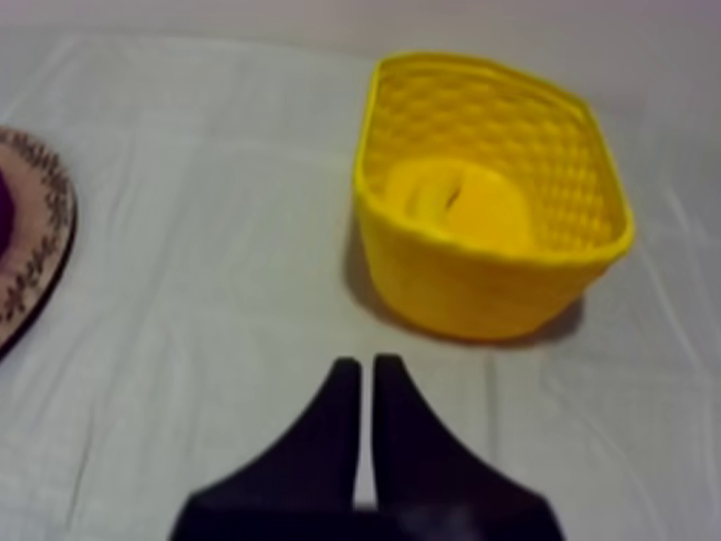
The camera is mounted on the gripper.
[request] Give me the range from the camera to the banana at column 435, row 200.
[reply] That's 449 mm.
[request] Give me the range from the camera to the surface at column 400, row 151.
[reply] That's 466 mm.
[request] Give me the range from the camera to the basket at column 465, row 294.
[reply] That's 319 mm.
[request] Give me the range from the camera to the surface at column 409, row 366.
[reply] That's 348 mm.
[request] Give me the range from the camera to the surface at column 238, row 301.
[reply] That's 364 mm.
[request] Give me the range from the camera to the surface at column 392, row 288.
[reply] That's 345 mm.
